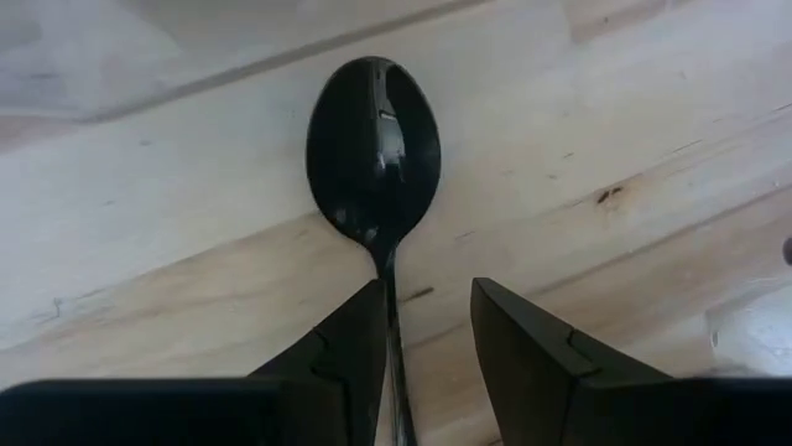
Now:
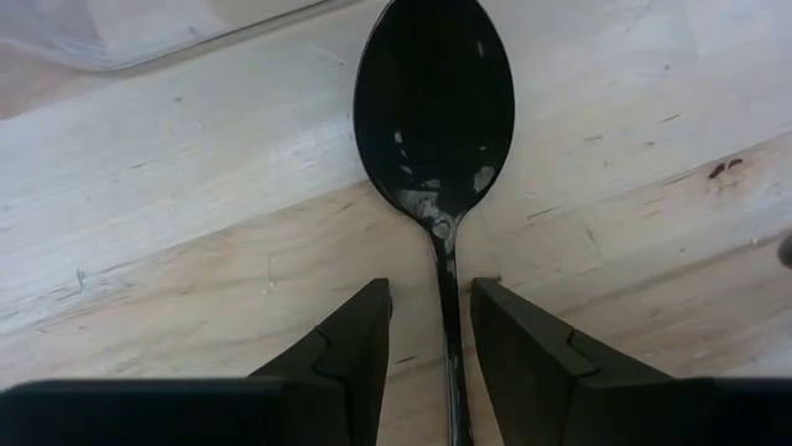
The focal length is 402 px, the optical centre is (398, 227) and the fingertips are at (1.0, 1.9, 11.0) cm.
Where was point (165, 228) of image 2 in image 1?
[137, 257]
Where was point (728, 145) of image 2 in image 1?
[611, 176]
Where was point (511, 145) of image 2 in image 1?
[440, 179]
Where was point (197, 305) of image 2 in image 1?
[168, 324]
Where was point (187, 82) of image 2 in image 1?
[152, 127]
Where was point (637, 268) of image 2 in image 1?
[543, 275]
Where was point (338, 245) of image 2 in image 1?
[294, 267]
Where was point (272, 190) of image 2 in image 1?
[233, 222]
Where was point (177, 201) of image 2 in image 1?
[147, 233]
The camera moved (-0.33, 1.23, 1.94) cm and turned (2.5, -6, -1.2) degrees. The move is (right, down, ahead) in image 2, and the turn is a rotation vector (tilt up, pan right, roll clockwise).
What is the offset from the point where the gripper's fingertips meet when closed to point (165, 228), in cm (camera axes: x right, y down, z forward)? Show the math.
Same point in image 1: (137, 257)
Lens distortion: small
Corrected for the turn = (137, 257) rotated by (-2.5, 6, 1.2) degrees = (192, 268)
Parallax in y = 268 - 228 = 40 px
Pixels from centre = 268 - 227 = 41 px
Depth = (focal length * move down - pixels from centre * move ahead) / parallax = (402 * 1.23 - 41 * 1.94) / 40 = (494.46 - 79.54) / 40 = 414.92 / 40 = 10.4 cm
Right of the camera = (x - centre x) * depth / focal length = (165 - 398) * 10.4 / 402 = -6.0 cm
Down from the camera = (y - centre y) * depth / focal length = (228 - 227) * 10.4 / 402 = 0.0 cm
From the fingertips = (right, down, depth) - fingertips = (-6.0, 0.0, 10.4) - (1.0, 1.9, 11.0) = (-7.0, -1.9, -0.6) cm
Between the fingers? no
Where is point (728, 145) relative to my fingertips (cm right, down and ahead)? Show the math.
Same point in image 1: (611, 176)
Lens distortion: small
Corrected for the turn = (611, 176) rotated by (-2.5, 6, 1.2) degrees = (668, 196)
Parallax in x = 668 - 728 = -60 px
Pixels from centre = 668 - 398 = 270 px
Depth = (focal length * move right - pixels from centre * move ahead) / parallax = (402 * (-0.33) - 270 * 1.94) / (-60) = (-132.66 - 523.8) / (-60) = -656.46 / (-60) = 10.9 cm
Right of the camera ~ 9.1 cm
Down from the camera ~ -2.2 cm
From the fingertips = (right, down, depth) - fingertips = (9.1, -2.2, 10.9) - (1.0, 1.9, 11.0) = (8.1, -4.1, -0.1) cm
Between the fingers? no
